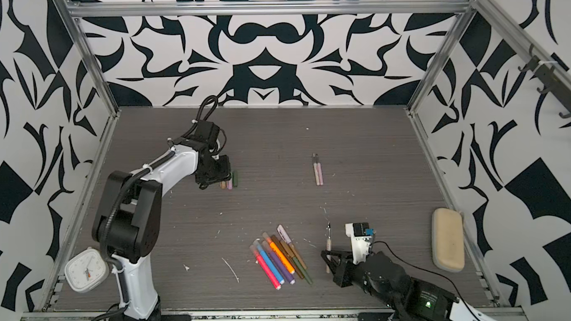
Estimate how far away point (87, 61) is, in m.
1.082
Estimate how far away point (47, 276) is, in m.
0.883
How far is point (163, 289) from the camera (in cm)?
82.9
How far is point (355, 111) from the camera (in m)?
1.257
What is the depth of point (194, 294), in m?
0.810
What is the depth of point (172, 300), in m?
0.802
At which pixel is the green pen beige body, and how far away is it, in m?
(314, 166), 1.055 m
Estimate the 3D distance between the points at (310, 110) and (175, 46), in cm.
56.8
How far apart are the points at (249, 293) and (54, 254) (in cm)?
57.8
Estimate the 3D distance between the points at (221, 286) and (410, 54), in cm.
97.1
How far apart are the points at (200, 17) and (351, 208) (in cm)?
75.3
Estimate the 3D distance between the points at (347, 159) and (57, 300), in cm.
93.1
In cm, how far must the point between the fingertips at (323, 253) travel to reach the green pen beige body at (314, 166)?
31.6
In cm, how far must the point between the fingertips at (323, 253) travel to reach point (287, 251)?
10.2
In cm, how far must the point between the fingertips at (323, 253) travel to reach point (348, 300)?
13.1
